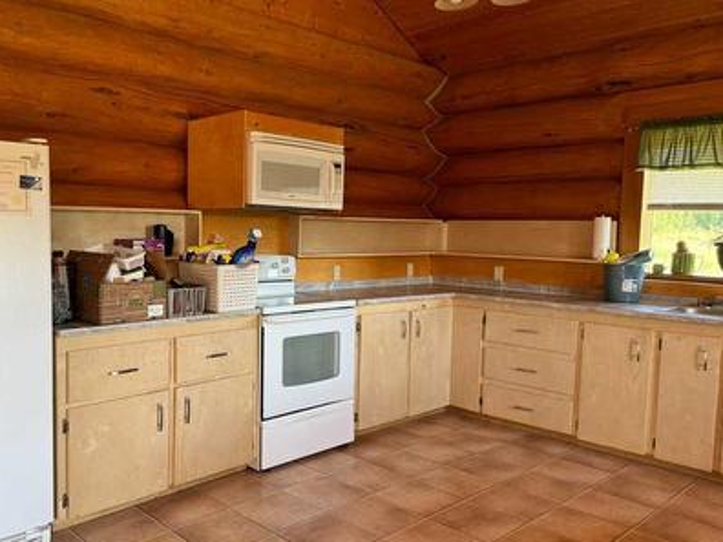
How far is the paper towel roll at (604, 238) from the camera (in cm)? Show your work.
Opposite edges: (603, 214), (602, 260)
Actual size ≈ 31.1 cm
Size in pixels = sqrt((603 - 602)^2 + (260 - 214)^2) = 46 px
Focal length ≈ 650 px
Distance = focal length * actual size / size in pixels = 650 * 31.1 / 46 = 439.5 cm
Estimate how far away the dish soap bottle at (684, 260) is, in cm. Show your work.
Opposite edges: (682, 240), (680, 276)
Actual size ≈ 23.4 cm
Size in pixels = sqrt((682 - 680)^2 + (276 - 240)^2) = 36 px
Distance = focal length * actual size / size in pixels = 650 * 23.4 / 36 = 422.5 cm
